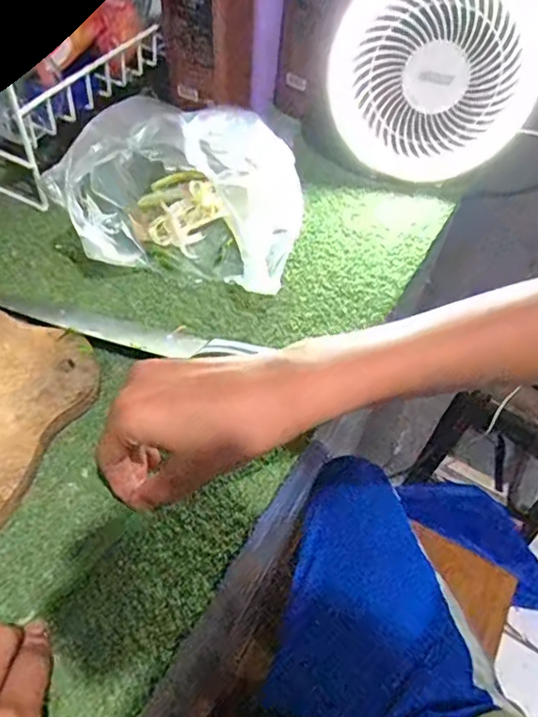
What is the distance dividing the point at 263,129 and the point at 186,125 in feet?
0.281

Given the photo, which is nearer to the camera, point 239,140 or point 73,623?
point 73,623

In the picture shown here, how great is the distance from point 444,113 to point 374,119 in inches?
2.56

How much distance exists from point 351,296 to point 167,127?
0.202 meters

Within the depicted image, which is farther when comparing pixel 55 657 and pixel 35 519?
pixel 35 519

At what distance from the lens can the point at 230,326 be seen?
45.6cm

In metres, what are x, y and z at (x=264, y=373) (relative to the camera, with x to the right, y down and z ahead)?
(-0.002, 0.008, 0.296)

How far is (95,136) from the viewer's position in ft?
1.363

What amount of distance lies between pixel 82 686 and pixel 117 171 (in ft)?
1.326

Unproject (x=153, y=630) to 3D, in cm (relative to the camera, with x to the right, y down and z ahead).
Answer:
(-6.4, 15.0, 31.2)

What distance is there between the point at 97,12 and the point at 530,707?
1.426m

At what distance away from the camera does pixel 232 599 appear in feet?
2.182

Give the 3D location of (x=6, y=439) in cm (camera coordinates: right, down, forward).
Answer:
(-16.7, 5.2, 35.9)

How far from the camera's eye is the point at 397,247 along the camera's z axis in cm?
52.8

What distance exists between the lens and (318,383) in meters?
0.301

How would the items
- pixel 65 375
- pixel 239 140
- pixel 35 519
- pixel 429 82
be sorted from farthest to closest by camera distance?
1. pixel 429 82
2. pixel 239 140
3. pixel 65 375
4. pixel 35 519

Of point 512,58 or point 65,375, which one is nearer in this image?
point 65,375

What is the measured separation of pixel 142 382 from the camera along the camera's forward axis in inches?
12.10

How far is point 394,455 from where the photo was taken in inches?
52.46

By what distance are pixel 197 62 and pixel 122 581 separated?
1.592 feet

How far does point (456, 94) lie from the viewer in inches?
20.59

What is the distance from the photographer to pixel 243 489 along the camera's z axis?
0.367 meters

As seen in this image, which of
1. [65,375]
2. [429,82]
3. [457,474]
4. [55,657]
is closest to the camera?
[55,657]
